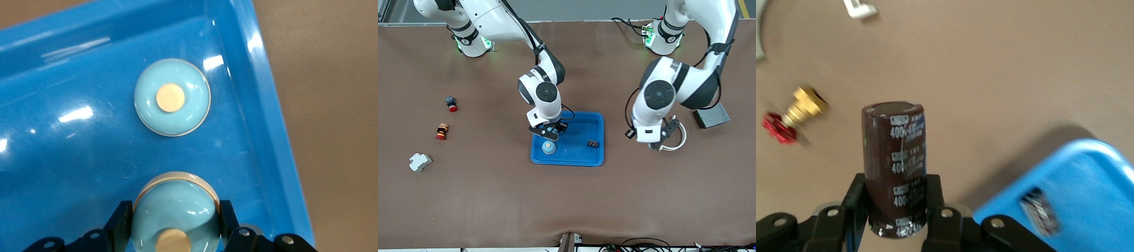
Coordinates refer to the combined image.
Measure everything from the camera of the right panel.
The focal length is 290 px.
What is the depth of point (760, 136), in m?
0.419
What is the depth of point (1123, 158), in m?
0.301
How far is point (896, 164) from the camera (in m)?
0.130
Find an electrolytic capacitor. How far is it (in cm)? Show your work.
Position in the image: (893, 177)
Edges: (864, 170), (925, 169)
Apparent span = sqrt((925 - 864)**2 + (170 - 169)**2) = 61 px
Physical span ~ 2.9 cm
Depth = focal length * physical span / apparent span = 290 * 2.9 / 61 = 13.8 cm
